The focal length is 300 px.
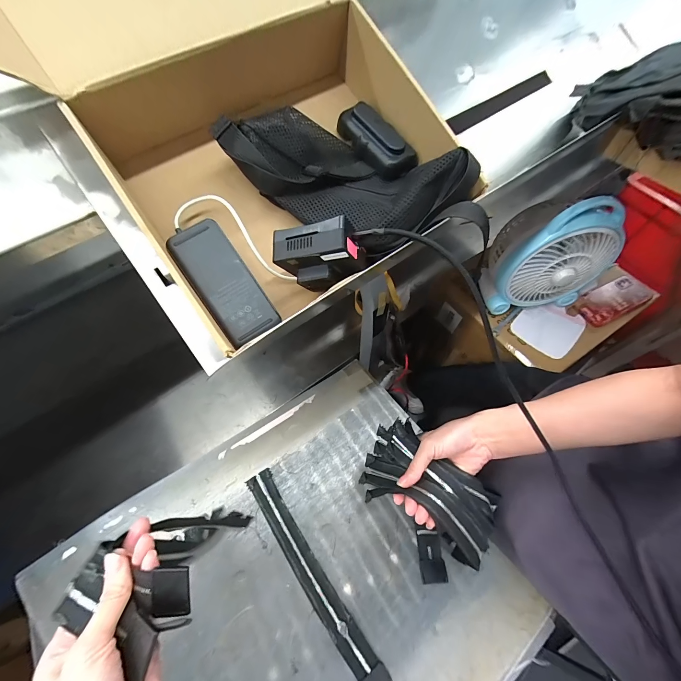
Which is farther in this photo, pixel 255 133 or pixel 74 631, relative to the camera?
pixel 255 133

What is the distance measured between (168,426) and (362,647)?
591mm

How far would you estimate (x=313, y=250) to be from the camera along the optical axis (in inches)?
10.62

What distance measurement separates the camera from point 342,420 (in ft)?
1.707

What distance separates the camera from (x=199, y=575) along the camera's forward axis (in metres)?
0.382

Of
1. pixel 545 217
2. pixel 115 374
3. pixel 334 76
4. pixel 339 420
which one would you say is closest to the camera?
pixel 334 76

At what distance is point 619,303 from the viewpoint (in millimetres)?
689

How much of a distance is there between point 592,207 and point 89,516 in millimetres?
1102

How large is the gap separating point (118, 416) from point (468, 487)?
2.617 feet

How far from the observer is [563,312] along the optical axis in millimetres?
686

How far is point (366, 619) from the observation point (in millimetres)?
382

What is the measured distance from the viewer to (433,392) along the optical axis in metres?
0.796

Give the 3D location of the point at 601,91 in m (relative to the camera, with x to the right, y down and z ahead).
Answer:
(0.338, -0.321, 0.388)

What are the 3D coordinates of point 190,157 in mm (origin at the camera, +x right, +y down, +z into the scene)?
(-170, -208, 340)

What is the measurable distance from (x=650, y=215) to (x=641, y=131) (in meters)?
0.719

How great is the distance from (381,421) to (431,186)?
372 mm

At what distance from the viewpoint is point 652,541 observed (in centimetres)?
31.1

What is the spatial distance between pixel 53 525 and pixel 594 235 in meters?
1.202

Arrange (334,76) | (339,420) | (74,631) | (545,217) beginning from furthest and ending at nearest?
(545,217) → (339,420) → (334,76) → (74,631)

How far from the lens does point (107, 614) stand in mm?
205

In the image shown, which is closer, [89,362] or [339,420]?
[339,420]

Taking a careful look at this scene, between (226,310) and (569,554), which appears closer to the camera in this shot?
(226,310)

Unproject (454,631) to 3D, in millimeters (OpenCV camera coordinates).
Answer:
(152, 386, 396)
